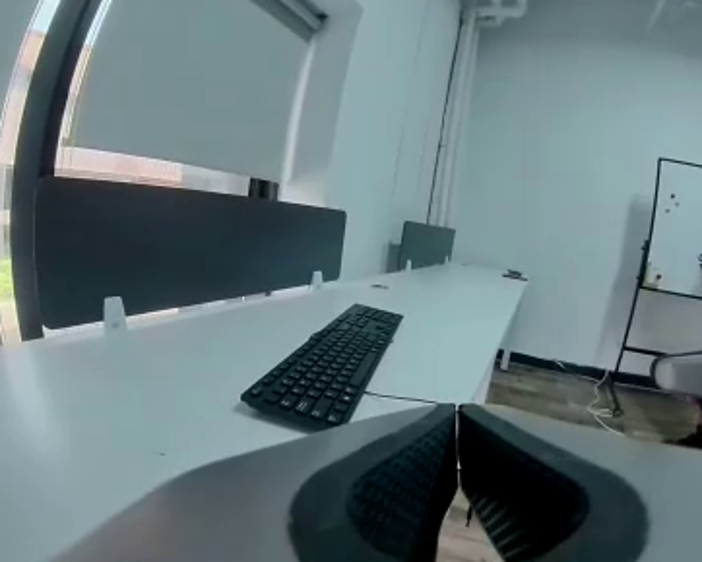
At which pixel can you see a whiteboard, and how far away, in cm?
(689, 223), 97.0 cm

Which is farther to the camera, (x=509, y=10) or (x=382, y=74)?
(x=509, y=10)

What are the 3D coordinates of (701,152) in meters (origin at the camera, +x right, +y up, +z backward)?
(2.346, 0.937, -0.959)

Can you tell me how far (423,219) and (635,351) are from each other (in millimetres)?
1713

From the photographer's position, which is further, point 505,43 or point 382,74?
point 505,43

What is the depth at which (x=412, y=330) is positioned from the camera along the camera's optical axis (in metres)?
0.656

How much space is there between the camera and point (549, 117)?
1.565 metres

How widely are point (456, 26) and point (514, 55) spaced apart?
531 millimetres

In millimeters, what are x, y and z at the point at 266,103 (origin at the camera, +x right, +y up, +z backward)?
(-314, 581, -932)

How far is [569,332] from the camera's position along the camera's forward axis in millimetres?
1703

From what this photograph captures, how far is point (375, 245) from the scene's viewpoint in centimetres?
133.2

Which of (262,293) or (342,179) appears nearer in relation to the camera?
(262,293)

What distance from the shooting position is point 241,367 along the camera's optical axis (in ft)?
1.477

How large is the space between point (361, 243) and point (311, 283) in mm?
394

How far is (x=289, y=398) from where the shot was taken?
347 millimetres

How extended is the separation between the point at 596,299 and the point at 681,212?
85.3 centimetres

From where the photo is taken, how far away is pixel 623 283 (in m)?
1.442

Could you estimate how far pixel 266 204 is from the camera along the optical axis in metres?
0.721
